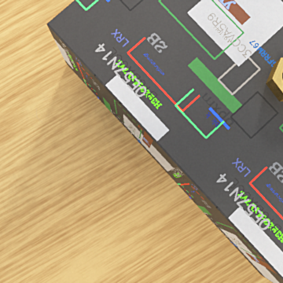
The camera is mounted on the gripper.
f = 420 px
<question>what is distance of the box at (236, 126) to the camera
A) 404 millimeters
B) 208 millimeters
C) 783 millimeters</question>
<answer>B) 208 millimeters</answer>
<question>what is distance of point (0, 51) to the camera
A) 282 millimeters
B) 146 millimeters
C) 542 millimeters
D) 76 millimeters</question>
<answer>A) 282 millimeters</answer>
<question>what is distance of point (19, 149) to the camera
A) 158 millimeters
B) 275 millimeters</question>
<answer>B) 275 millimeters</answer>
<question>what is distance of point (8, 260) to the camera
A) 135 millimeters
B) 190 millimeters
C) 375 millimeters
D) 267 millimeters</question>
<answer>D) 267 millimeters</answer>
